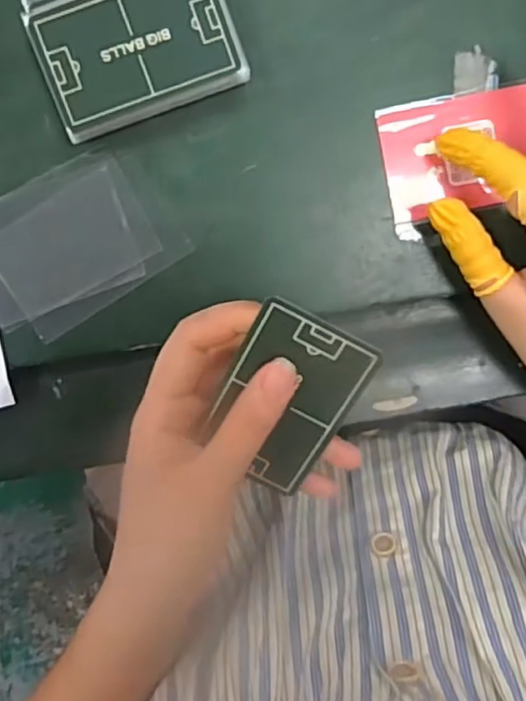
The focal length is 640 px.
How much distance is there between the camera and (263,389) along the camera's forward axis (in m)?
0.258

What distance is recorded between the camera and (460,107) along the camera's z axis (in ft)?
1.014

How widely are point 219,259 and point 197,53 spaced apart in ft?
0.314

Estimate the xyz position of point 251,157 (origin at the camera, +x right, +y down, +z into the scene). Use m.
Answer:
(-0.006, -0.095, 0.312)

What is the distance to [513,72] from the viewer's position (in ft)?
1.004

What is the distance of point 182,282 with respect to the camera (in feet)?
1.046

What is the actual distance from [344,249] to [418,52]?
102 mm

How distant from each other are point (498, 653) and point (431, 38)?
0.279 meters

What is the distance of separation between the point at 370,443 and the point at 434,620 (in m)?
0.111

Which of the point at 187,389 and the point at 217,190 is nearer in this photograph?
the point at 187,389

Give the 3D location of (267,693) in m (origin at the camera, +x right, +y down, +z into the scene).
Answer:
(0.002, 0.138, 0.269)

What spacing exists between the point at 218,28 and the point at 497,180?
14.2 centimetres

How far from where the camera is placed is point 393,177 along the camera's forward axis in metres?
0.314

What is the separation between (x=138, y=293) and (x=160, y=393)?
0.069 m

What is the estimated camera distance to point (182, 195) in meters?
0.312

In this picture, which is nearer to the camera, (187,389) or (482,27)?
(187,389)

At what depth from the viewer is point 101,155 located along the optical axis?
12.15 inches

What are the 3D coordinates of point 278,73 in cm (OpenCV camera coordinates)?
(0.8, -13.4, 30.4)

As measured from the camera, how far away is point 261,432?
259mm

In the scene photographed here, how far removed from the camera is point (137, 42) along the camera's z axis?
285mm
